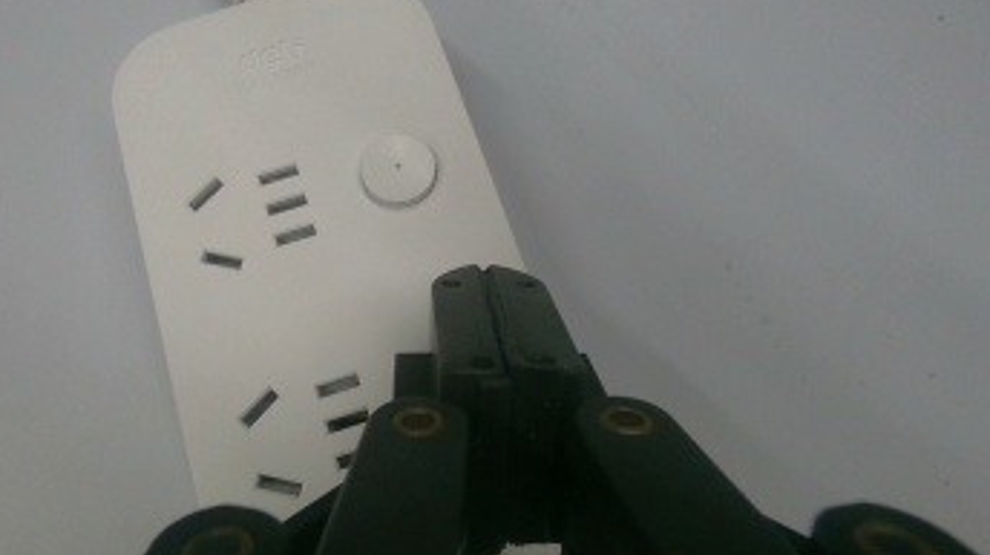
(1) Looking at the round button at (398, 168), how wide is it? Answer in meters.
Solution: 0.014
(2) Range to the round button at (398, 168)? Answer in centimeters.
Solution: 11.7
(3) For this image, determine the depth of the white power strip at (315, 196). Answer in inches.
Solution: 4.6
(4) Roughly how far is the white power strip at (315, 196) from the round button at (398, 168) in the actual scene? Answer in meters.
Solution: 0.016
